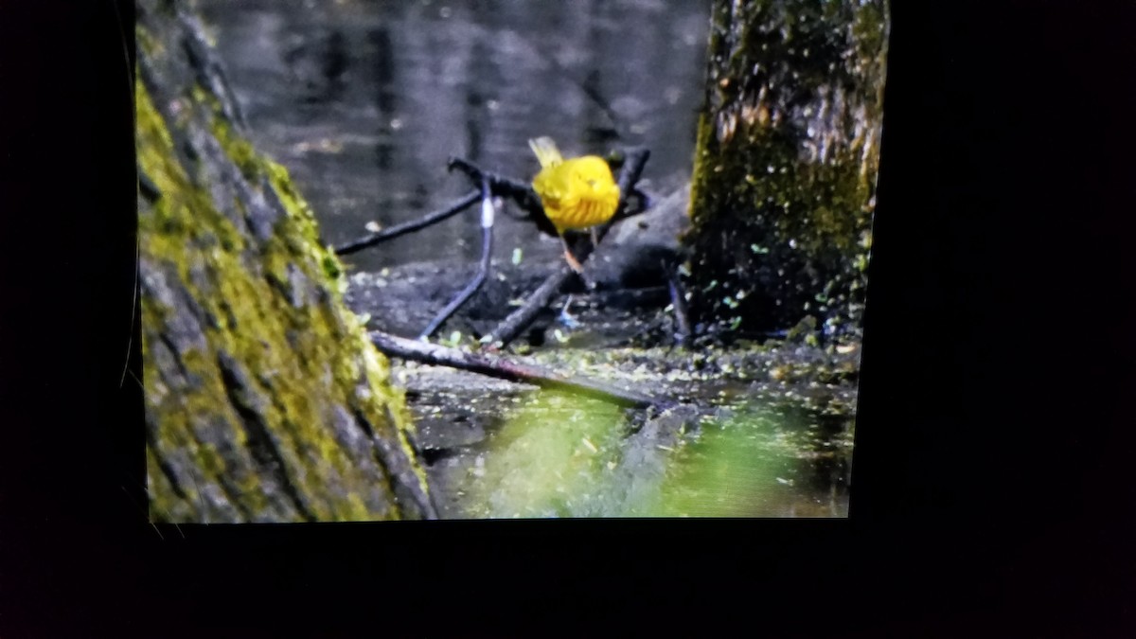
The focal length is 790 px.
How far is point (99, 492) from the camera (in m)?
0.784
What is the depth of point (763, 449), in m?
0.839
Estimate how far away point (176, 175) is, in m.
0.733
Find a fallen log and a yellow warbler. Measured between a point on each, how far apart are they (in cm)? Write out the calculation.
Fallen log: pixel (509, 369), depth: about 80.9 cm
Yellow warbler: pixel (574, 191), depth: about 79.4 cm
Difference across the image: about 19.2 cm
Depth difference = 80.9 - 79.4 = 1.5 cm
Straight-line distance = sqrt(difference across the image^2 + depth difference^2) = sqrt(19.2^2 + 1.5^2) = 19.3 cm
